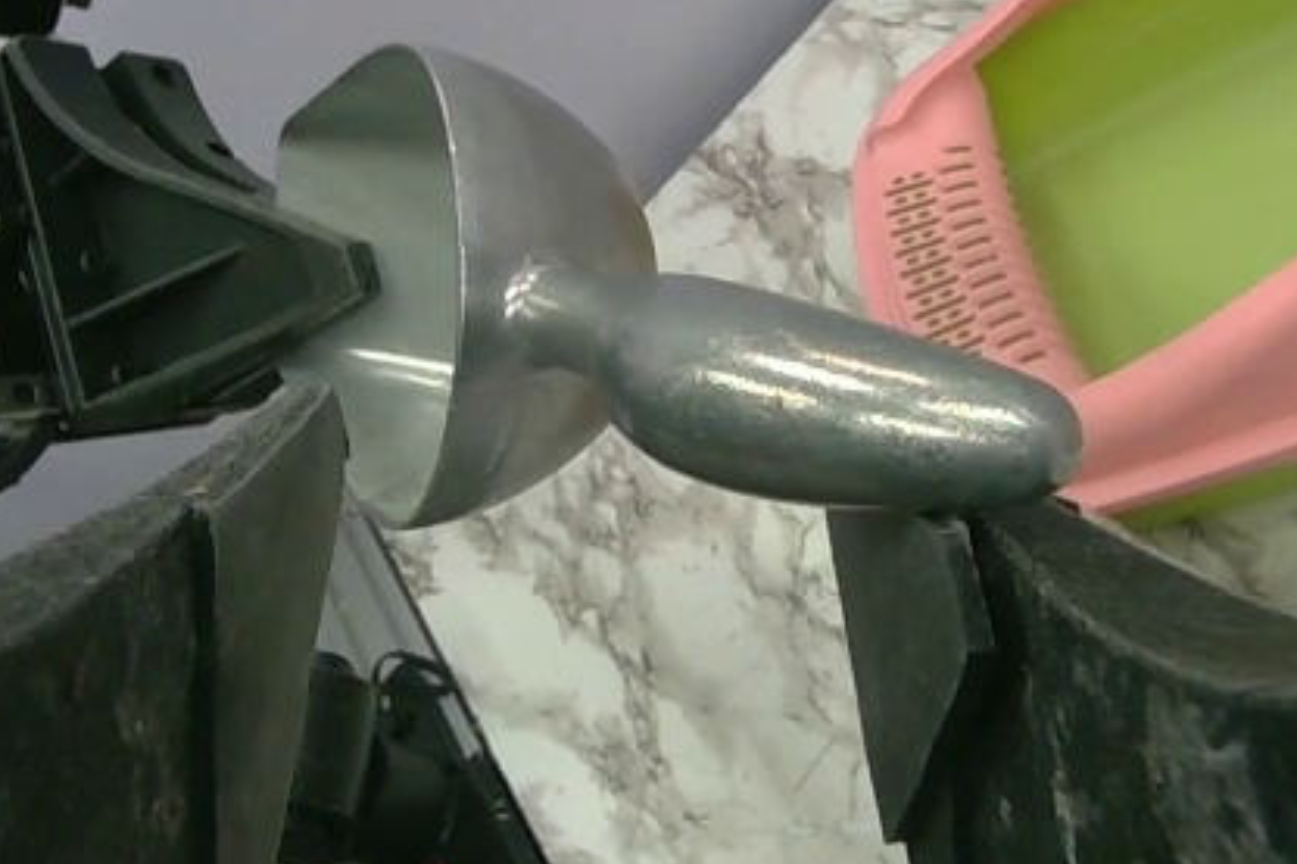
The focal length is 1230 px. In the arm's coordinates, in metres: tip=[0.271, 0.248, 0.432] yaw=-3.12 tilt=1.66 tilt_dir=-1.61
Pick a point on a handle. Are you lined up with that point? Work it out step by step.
Handle: pixel (790, 403)
Where the gripper would land if lowered vertically: below the image
Offset right in the image: about 0.033 m
Offset up in the image: about -0.023 m (measured in the arm's xy plane; from this camera angle, the point appears above the landing spot)
Image right, in the arm's axes = (cos(yaw), sin(yaw)) = (cos(-3.12), sin(-3.12)) = (-1.000, -0.022)
Image up, in the arm's axes = (-sin(yaw), cos(yaw)) = (0.022, -1.000)
Move = offset right * image right + offset up * image up = 0.033 * (-1.000, -0.022) + (-0.023) * (0.022, -1.000) = (-0.034, 0.022) m
Goal = tip + move = (0.271, 0.248) + (-0.034, 0.022) = (0.237, 0.270) m
Length of the move = sqrt((-0.034)^2 + 0.022^2) = 0.040 m
Lined up (within 0.02 m)? 0.040 >= 0.02, so no
